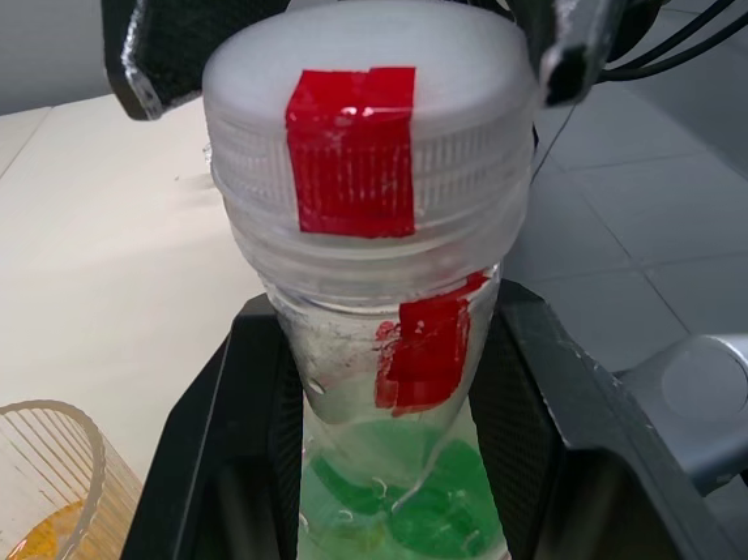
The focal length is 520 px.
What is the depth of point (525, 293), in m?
0.073
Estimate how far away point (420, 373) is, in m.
0.065
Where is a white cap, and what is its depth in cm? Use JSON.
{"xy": [296, 263], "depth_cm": 5.7}
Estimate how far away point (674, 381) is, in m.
0.355
